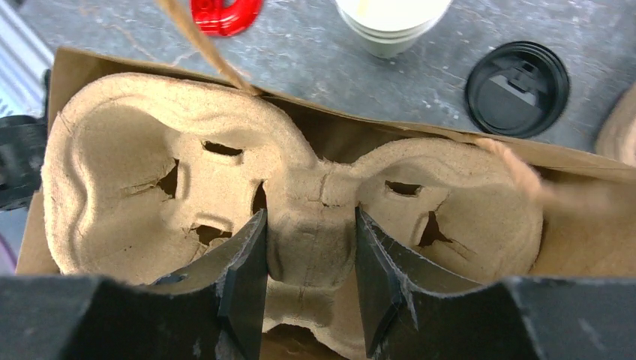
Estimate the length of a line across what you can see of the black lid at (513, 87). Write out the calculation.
Physical size ≈ 9.4 cm
Edges: (467, 80), (568, 96)
Size in the image = sqrt((568 - 467)^2 + (96 - 80)^2) = 102 px
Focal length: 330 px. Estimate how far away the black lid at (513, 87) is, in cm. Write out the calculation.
Depth = focal length * physical size / size in the image = 330 * 9.4 / 102 = 30.4 cm
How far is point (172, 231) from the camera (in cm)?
16.8
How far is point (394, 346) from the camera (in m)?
0.068
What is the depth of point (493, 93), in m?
0.321
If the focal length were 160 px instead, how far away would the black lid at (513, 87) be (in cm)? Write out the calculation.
Depth = focal length * physical size / size in the image = 160 * 9.4 / 102 = 14.7 cm
